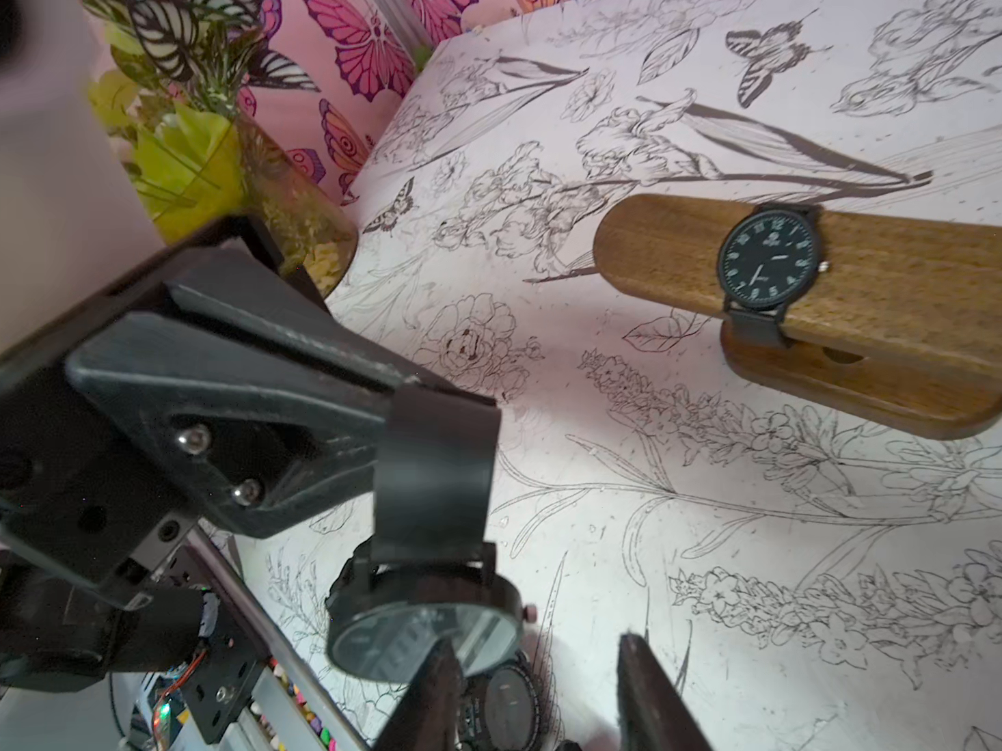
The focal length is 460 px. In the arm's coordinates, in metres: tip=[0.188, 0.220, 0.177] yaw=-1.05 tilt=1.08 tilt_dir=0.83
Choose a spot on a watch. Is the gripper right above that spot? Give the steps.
Watch: pixel (417, 618)
Going straight down, the gripper lands at: (712, 682)
Error right in the picture ≈ -0.010 m
Error up in the picture ≈ 0.006 m
Picture right, in the arm's axes = (cos(yaw), sin(yaw)) = (cos(-1.05), sin(-1.05)) = (0.498, -0.867)
Picture up, in the arm's axes = (-sin(yaw), cos(yaw)) = (0.867, 0.498)
Move = error right × picture right + error up × picture up = -0.010 × (0.498, -0.867) + 0.006 × (0.867, 0.498) = (0.000, 0.012) m
New position = tip + move = (0.188, 0.220) + (0.000, 0.012) = (0.188, 0.232) m
Length of the move = √(0.000² + 0.012²) = 0.012 m
Lined up (within 0.02 m)? 0.012 < 0.02, so yes
